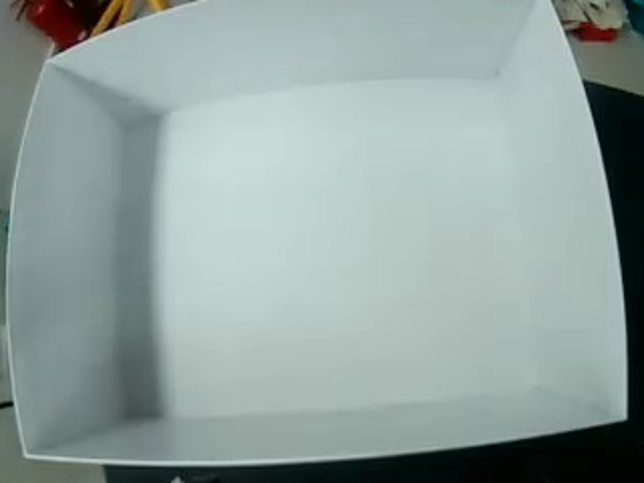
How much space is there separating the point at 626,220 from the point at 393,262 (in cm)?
23.0

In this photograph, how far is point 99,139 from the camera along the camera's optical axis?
354 millimetres

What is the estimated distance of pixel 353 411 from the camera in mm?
311

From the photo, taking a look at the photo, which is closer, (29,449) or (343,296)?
(29,449)

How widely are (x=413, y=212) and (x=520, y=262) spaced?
9.9 cm

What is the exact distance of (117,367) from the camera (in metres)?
0.346

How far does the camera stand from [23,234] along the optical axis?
0.812 feet

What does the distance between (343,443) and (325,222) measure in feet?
0.615

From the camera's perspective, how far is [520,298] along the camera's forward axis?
1.058 ft

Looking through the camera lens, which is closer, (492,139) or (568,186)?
(568,186)

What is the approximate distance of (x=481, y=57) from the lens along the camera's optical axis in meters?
0.334

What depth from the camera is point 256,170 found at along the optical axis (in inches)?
14.62

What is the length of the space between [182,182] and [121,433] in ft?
0.730

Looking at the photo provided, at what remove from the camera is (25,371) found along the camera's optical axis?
226 millimetres

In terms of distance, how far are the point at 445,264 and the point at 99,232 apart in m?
0.303

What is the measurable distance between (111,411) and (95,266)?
12.6cm

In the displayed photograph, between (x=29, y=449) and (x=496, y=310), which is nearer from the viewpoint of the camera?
(x=29, y=449)

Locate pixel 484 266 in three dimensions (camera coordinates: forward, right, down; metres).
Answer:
(0.331, 0.132, 0.018)

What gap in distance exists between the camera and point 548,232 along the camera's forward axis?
0.280m

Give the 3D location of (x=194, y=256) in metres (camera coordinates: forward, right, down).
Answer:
(0.362, -0.112, 0.010)

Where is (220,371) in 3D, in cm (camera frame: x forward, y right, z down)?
(33.9, -8.7, 10.5)
